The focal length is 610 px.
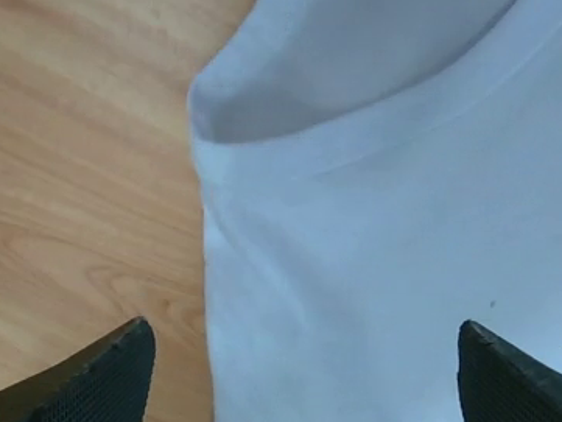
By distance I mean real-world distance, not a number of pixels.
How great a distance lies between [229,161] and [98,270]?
0.069 meters

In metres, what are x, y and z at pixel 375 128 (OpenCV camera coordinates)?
(0.030, -0.026, 0.192)

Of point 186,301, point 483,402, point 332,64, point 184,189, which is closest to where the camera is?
point 483,402

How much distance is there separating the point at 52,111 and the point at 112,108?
20mm

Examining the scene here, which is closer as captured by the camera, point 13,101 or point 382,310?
point 13,101

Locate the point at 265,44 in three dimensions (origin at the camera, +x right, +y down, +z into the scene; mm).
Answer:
(-4, -49, 184)

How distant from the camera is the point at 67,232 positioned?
223mm

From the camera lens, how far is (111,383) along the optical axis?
11.5 centimetres

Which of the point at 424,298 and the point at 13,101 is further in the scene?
the point at 424,298

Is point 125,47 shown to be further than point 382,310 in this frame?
No

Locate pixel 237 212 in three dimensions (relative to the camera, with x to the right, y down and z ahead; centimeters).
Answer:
(-1.5, 0.1, 21.1)

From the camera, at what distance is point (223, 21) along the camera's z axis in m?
0.182

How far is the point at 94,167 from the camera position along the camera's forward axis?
0.209 meters

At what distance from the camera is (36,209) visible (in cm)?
21.9

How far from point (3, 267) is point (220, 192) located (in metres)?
0.092

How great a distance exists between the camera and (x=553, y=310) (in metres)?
0.218

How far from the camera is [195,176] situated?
0.207 metres

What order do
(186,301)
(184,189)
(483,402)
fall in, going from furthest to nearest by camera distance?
(186,301) > (184,189) > (483,402)

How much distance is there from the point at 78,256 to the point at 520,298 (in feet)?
0.537

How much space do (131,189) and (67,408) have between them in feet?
0.408

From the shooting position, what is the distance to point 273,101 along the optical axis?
19.2cm

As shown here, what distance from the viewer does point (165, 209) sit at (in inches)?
8.43
